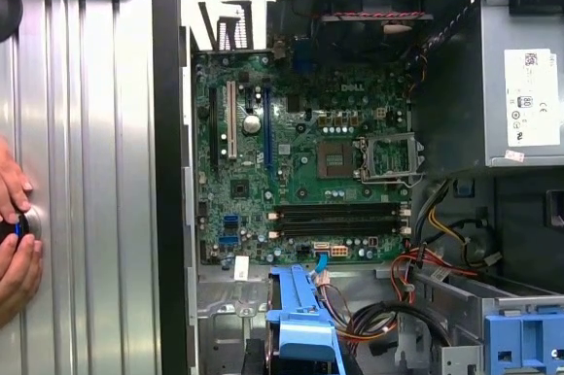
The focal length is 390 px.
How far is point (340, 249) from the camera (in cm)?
43.7
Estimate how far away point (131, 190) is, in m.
0.459
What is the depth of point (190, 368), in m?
0.290
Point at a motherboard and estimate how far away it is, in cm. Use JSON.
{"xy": [305, 155], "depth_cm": 44.4}
